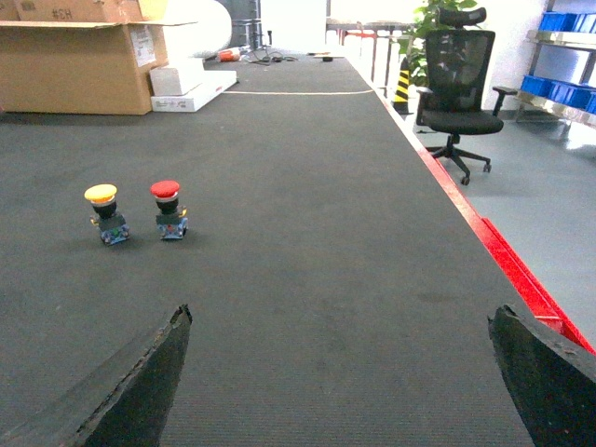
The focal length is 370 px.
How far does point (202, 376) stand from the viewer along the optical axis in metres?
0.341

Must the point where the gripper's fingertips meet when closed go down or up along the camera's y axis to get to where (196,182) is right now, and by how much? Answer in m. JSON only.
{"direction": "up", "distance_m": 0.116}

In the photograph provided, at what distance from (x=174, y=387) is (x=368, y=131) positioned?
0.994 meters

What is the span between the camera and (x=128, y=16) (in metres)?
1.105

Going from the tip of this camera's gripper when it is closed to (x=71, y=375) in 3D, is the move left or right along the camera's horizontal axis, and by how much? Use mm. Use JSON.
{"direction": "left", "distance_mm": 221}

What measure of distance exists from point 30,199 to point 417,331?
0.670 meters

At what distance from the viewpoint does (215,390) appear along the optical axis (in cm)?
32.9

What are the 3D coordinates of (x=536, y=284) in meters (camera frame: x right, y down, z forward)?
(0.288, 0.065, 0.462)

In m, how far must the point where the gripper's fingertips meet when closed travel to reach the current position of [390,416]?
0.255

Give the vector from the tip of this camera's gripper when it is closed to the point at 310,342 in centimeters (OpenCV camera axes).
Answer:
(-0.3, 8.8, 27.4)

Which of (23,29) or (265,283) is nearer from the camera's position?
(265,283)

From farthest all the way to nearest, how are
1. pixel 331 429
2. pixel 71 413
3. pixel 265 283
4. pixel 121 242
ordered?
pixel 121 242, pixel 265 283, pixel 331 429, pixel 71 413

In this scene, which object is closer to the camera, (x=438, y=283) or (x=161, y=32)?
(x=438, y=283)

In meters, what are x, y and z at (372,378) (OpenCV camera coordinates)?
(0.062, 0.134, 0.340)

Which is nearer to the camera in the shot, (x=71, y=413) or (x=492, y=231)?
(x=71, y=413)

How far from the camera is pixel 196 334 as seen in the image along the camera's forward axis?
0.382m

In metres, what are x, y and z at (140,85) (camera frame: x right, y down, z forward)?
(-0.485, -0.435, 1.102)

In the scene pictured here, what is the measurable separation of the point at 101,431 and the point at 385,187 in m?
0.686

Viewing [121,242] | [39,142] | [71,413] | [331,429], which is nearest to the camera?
[71,413]

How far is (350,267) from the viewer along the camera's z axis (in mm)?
485

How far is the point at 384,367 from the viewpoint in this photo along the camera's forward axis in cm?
35.1

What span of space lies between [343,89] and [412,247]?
113.6 cm

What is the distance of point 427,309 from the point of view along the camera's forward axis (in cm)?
41.7

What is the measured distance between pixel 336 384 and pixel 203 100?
1.143 m

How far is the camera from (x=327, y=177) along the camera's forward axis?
749 millimetres

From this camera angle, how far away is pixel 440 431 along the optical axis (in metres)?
0.301

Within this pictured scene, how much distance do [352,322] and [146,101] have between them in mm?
1040
